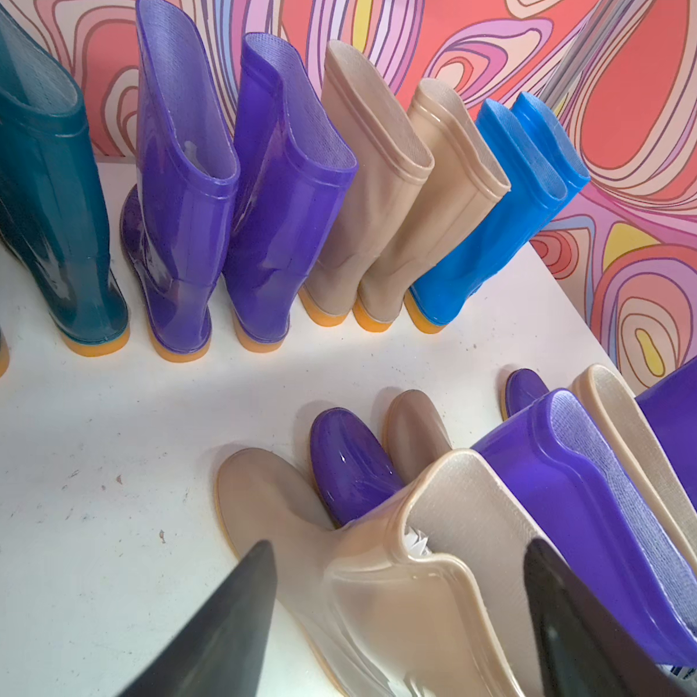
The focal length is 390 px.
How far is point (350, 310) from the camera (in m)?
0.570
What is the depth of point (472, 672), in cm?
17.3
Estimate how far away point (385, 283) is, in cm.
50.7
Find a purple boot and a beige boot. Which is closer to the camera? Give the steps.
Purple boot: at (299, 163), depth ≈ 27.1 cm
Beige boot: at (461, 647), depth ≈ 17.6 cm
Compare the depths: 17.6 < 27.1
Answer: beige boot
